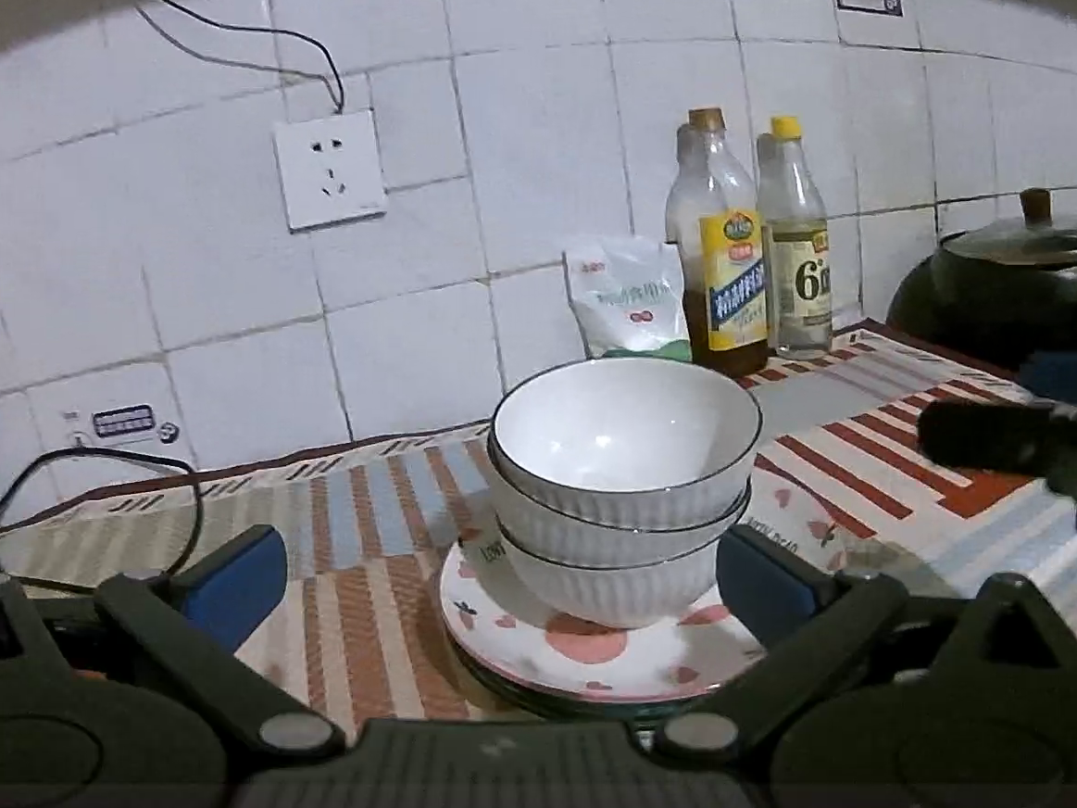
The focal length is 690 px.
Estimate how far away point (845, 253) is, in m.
0.735
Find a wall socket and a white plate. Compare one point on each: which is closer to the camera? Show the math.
Wall socket: at (329, 159), depth ~ 56.7 cm
White plate: at (544, 649), depth ~ 30.9 cm
Comparison: 30.9 < 56.7
Closer: white plate
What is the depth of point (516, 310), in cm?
65.2
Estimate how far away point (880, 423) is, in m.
0.506
